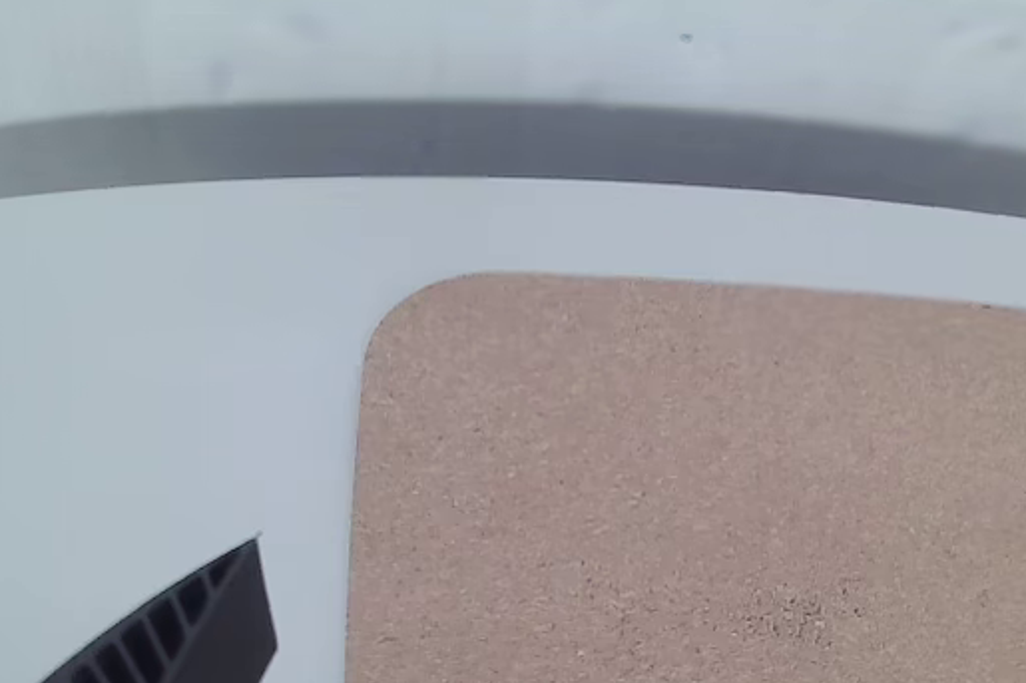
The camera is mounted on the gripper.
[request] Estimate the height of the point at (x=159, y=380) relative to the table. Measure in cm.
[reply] Its height is 0.0 centimeters.
